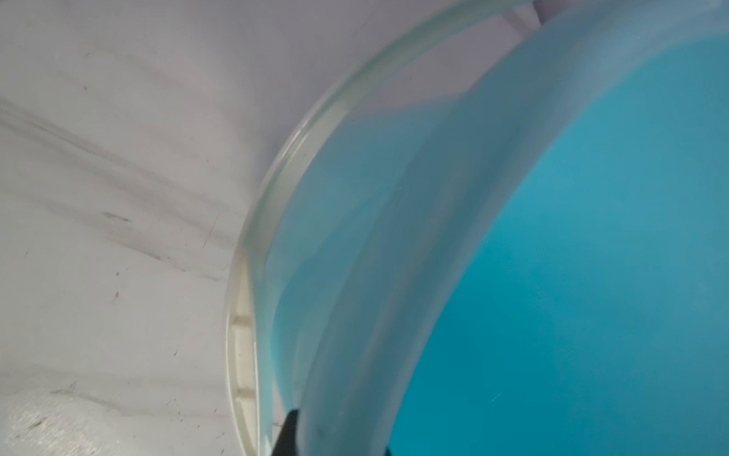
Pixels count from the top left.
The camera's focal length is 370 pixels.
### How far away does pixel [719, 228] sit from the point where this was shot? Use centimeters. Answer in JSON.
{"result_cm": 15.4}

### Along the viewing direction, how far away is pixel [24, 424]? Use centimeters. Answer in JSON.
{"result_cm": 21.5}

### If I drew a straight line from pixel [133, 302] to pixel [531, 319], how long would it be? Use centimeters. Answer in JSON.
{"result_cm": 24.5}

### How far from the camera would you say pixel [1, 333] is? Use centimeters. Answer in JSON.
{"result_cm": 20.4}

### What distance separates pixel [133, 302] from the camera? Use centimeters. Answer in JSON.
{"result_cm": 23.9}

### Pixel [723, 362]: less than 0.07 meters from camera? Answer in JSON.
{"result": false}

